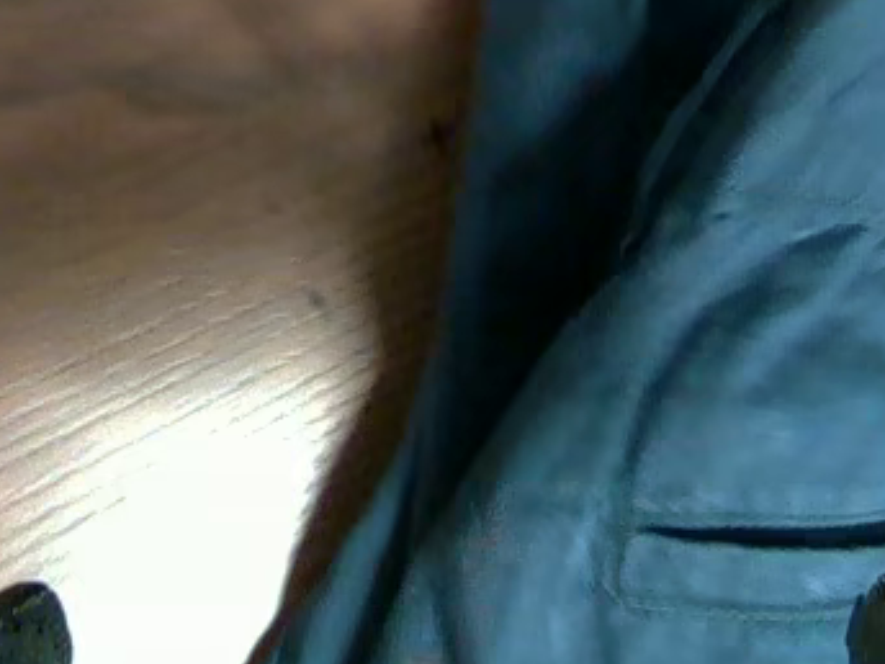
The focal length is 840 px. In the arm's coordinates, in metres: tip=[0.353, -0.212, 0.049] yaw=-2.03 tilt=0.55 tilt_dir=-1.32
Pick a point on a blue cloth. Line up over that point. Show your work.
Blue cloth: pixel (863, 297)
Where the gripper would land: (317, 485)
Offset right in the image ≈ 0.132 m
Offset up in the image ≈ 0.031 m
Image right, in the arm's axes = (cos(yaw), sin(yaw)) = (cos(-2.03), sin(-2.03)) = (-0.443, -0.896)
Image up, in the arm's axes = (-sin(yaw), cos(yaw)) = (0.896, -0.443)
Move = offset right × image right + offset up × image up = 0.132 × (-0.443, -0.896) + 0.031 × (0.896, -0.443) = (-0.031, -0.132) m
New position = tip + move = (0.353, -0.212) + (-0.031, -0.132) = (0.322, -0.344) m
Distance to move = √((-0.031)² + (-0.132)²) = 0.136 m
Lined up before moving (within 0.02 m)? 0.136 ≥ 0.02, so no
